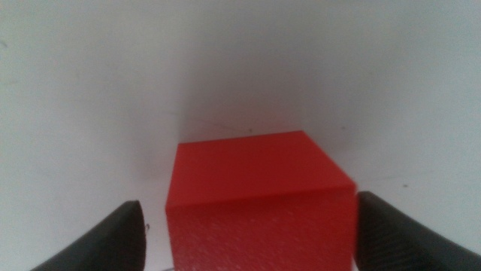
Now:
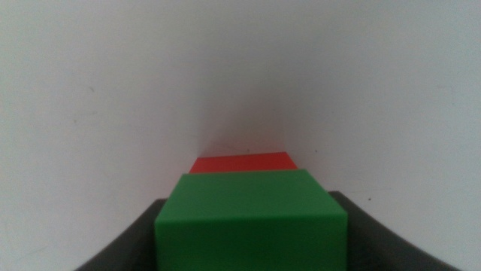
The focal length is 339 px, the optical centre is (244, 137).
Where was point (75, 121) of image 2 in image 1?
out of view
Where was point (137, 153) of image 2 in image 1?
[88, 140]
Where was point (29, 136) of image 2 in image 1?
out of view
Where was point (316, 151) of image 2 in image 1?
[343, 128]
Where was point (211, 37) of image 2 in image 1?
out of view
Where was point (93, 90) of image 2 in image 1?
[6, 46]
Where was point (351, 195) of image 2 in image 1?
[383, 182]
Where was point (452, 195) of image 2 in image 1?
out of view
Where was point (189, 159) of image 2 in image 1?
[167, 145]
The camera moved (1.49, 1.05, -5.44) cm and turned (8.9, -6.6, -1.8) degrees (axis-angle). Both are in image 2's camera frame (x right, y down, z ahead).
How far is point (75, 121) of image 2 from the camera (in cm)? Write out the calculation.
Same point in image 1: out of view, so can't triangulate
Depth ~ 17.7 cm
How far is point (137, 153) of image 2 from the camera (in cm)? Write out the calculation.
Same point in image 1: (88, 140)
Lens distortion: small
With the camera's turn undone = (88, 140) rotated by (-8.9, 6.6, 1.8) degrees = (131, 188)
Shift in y = 188 - 153 = 35 px
Pixels from centre = 188 - 137 = 51 px
Depth = (focal length * move down - pixels from centre * move ahead) / shift = (339 * 1.05 - 51 * (-5.44)) / 35 = (355.95 - (-277.44)) / 35 = 633.39 / 35 = 18.1 cm
